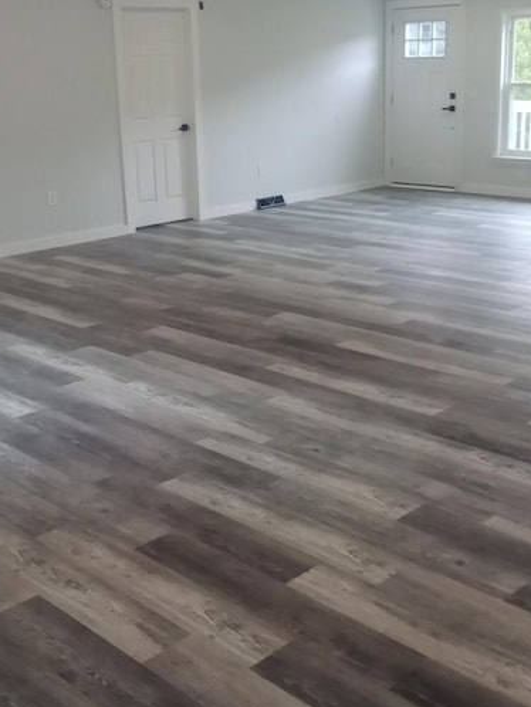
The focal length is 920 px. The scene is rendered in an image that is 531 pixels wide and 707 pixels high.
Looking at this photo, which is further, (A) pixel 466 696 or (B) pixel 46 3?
(B) pixel 46 3

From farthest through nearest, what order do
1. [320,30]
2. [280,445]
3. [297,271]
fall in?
[320,30]
[297,271]
[280,445]

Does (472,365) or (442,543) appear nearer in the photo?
(442,543)

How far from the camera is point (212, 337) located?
17.2 feet

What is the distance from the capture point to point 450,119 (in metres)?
10.4

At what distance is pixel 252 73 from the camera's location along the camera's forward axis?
9.28 metres

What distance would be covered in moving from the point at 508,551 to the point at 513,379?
1.65 m

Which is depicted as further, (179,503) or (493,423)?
(493,423)

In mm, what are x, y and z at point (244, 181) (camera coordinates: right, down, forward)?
(-215, -1790, 9494)

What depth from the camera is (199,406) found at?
4.23m

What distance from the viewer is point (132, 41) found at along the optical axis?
8.25m

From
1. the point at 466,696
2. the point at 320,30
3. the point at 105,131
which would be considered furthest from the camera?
the point at 320,30

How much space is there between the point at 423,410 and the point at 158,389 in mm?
1264

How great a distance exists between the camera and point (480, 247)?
750 centimetres

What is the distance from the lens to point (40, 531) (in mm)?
3168

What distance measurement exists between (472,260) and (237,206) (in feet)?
10.4

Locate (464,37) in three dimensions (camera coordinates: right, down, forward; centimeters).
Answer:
(219, -348, 1006)

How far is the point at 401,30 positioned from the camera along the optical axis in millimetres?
10618

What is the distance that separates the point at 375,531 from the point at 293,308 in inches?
112

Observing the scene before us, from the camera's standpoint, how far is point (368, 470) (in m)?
3.56

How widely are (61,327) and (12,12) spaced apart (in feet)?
10.6

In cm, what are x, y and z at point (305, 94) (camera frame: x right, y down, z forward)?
(44, -280, 987)

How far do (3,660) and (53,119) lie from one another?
6.06m
